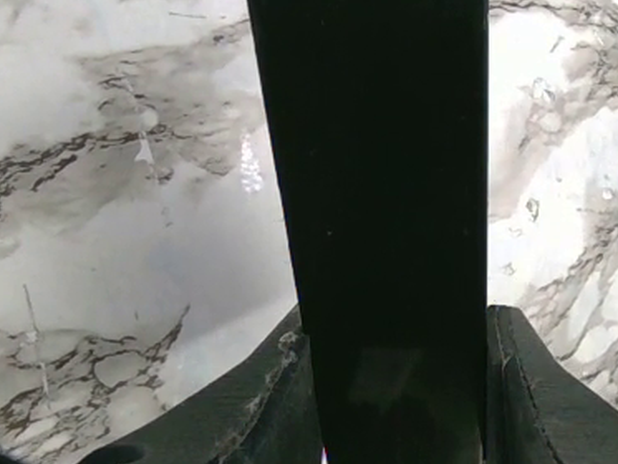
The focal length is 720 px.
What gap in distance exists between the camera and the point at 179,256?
8.21 inches

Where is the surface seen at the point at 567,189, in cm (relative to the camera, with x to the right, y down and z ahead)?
(10.1, -1.7, 26.8)

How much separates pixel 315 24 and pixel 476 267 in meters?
0.046

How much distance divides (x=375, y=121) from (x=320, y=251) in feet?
0.078

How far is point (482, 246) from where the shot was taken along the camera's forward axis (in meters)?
0.112

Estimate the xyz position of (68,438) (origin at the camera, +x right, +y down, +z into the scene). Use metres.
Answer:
(-0.060, 0.053, 0.197)

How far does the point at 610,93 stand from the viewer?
27.8 centimetres

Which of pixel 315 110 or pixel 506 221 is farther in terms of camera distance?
pixel 506 221

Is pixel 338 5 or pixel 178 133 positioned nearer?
pixel 338 5

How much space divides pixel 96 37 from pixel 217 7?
0.112 ft

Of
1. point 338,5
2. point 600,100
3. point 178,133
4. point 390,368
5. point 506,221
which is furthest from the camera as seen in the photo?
point 600,100

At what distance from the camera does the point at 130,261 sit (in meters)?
0.203

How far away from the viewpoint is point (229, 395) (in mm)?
98

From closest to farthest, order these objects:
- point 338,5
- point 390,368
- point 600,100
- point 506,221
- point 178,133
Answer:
1. point 338,5
2. point 390,368
3. point 178,133
4. point 506,221
5. point 600,100

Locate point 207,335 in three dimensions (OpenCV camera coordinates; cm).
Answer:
(-2.7, 2.9, 21.2)

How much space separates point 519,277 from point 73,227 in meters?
0.150

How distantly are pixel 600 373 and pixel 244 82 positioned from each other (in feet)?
0.590

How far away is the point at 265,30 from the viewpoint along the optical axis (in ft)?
0.323

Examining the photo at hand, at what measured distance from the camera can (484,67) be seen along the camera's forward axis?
0.097 meters

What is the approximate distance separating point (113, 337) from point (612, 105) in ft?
0.679

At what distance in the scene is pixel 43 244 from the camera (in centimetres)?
19.5

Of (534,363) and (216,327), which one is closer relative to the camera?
(534,363)

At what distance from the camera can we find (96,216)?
20.0 centimetres
